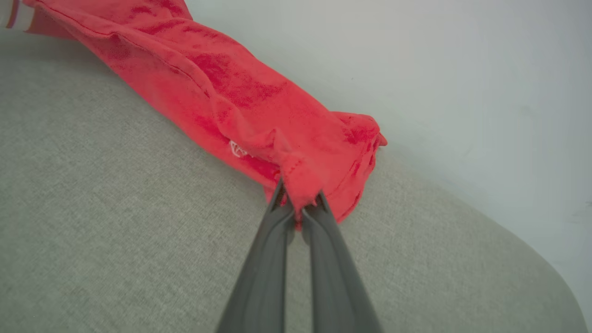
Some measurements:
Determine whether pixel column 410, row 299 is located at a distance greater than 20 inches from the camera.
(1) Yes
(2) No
(2)
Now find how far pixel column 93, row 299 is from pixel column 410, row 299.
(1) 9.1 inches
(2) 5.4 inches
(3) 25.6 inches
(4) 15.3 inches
(1)
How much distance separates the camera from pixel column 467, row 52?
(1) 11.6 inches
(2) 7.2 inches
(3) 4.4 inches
(1)
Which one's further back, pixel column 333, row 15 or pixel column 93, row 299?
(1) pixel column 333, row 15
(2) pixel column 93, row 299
(1)
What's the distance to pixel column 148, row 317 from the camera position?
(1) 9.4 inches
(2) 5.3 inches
(2)
